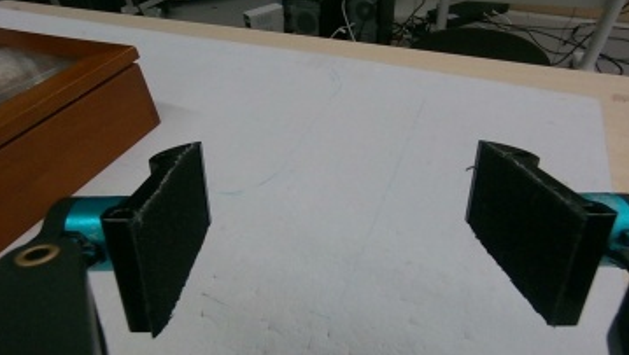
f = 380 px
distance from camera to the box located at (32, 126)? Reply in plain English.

Depth: 215 mm.

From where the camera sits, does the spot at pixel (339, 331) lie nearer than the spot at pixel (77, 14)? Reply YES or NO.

YES

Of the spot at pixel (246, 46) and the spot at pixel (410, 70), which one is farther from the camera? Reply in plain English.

That would be the spot at pixel (246, 46).

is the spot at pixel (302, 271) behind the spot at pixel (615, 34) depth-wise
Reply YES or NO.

NO

